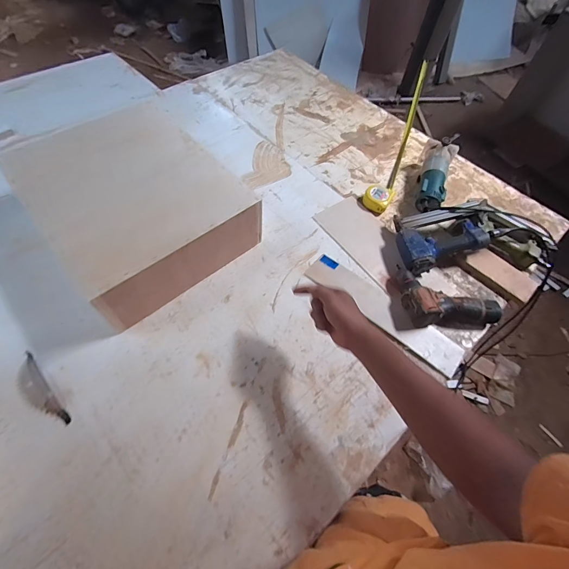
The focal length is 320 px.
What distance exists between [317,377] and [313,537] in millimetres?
252

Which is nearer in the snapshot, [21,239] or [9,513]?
[9,513]

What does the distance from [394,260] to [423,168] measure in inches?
14.15

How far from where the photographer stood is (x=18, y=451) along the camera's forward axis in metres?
0.545

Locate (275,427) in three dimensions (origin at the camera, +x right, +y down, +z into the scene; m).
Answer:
(-0.016, 0.261, 0.590)

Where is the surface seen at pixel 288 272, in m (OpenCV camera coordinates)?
(0.008, -0.027, 0.759)

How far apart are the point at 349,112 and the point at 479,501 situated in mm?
1106

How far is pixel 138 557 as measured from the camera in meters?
0.484

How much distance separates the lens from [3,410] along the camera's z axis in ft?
1.884

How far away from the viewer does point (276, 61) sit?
1.219 m

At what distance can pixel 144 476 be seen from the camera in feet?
1.771

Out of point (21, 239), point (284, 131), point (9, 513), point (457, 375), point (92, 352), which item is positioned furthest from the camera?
point (457, 375)

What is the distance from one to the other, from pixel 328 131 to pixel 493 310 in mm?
721

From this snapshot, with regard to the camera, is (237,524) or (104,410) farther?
(104,410)

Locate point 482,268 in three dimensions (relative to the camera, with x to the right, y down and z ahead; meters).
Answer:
(0.482, -0.039, 0.790)

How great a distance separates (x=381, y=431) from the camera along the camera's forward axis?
594 mm

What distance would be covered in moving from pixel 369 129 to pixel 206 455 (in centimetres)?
104.2

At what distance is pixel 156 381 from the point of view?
2.030 ft

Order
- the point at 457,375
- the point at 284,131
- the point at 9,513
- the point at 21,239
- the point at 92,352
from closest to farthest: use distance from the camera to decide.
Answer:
the point at 9,513 < the point at 92,352 < the point at 21,239 < the point at 284,131 < the point at 457,375

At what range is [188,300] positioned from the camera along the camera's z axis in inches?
27.74

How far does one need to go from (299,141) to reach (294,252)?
0.425 meters

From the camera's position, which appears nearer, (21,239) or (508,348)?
(21,239)

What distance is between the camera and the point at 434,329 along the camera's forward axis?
705 millimetres
